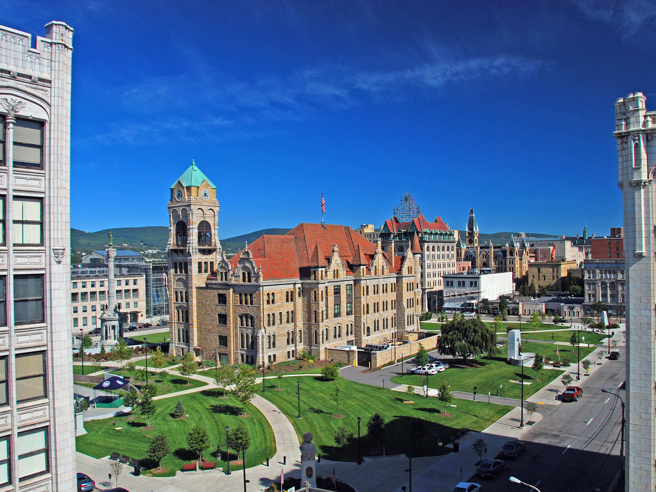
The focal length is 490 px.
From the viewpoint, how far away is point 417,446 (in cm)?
3957

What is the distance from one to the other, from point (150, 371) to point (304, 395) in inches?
888

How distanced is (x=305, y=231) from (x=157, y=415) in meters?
36.7

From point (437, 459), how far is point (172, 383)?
33795mm

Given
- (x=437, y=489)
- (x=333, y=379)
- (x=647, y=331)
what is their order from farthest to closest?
1. (x=333, y=379)
2. (x=437, y=489)
3. (x=647, y=331)

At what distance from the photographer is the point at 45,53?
15679 millimetres

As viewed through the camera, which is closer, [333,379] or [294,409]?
[294,409]

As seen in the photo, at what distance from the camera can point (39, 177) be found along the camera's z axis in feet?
50.5

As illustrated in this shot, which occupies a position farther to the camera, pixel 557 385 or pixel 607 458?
pixel 557 385

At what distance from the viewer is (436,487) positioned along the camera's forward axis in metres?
32.2

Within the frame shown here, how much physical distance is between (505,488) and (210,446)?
2214 centimetres

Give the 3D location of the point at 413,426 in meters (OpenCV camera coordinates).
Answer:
(6.50, 13.74, 37.33)

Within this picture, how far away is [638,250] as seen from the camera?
57.0 ft

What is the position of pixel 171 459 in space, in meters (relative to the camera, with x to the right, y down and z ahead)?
(-11.78, 16.10, 36.98)

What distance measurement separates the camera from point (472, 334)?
66180 millimetres

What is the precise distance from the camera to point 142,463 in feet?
118

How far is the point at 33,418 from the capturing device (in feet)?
48.9

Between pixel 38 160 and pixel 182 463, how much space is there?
92.4ft

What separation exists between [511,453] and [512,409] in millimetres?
13265

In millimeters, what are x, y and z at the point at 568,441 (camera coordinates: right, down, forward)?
(19873, 16137, 40302)

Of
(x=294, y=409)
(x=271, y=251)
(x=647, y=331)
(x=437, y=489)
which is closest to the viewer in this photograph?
(x=647, y=331)

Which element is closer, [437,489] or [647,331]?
[647,331]

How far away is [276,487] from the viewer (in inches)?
1241
